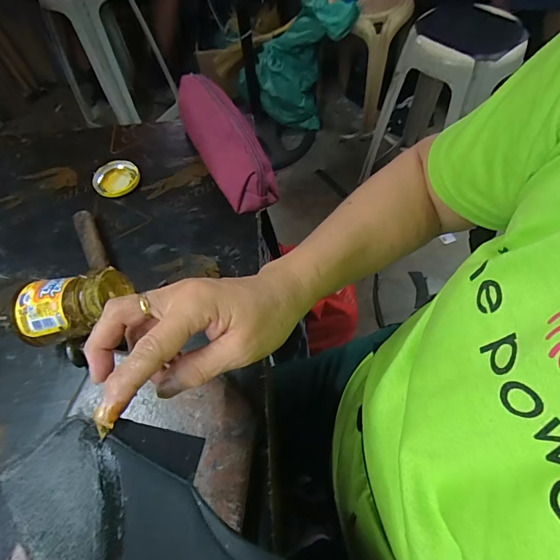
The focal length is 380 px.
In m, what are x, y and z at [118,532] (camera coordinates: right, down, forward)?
(-0.080, 0.125, 0.188)

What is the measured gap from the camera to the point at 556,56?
0.205 metres

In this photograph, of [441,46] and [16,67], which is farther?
[16,67]

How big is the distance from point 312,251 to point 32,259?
0.361 metres

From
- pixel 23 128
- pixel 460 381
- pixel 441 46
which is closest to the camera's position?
pixel 460 381

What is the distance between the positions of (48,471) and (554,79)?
0.337 metres

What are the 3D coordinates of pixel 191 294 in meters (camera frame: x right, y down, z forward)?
(-0.055, 0.009, 0.235)

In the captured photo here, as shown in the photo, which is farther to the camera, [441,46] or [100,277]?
[441,46]

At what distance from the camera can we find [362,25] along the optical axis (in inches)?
46.60

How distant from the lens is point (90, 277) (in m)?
0.352

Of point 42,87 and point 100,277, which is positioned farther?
point 42,87

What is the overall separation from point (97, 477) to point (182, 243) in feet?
0.976

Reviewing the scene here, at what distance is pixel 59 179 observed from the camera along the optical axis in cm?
52.2

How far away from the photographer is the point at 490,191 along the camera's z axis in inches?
10.51

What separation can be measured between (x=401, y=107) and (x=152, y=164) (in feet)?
4.511

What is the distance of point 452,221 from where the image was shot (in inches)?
13.86

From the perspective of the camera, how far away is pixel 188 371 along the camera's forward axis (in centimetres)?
23.7

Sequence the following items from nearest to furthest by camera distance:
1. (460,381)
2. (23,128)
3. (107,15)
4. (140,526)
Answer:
1. (140,526)
2. (460,381)
3. (107,15)
4. (23,128)

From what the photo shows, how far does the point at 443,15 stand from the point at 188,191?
0.850 m

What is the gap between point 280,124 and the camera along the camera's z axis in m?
1.596

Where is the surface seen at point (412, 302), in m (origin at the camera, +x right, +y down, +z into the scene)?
(0.426, 0.071, 1.215)

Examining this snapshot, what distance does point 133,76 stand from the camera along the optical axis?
5.509 ft

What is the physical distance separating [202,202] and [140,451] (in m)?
0.334
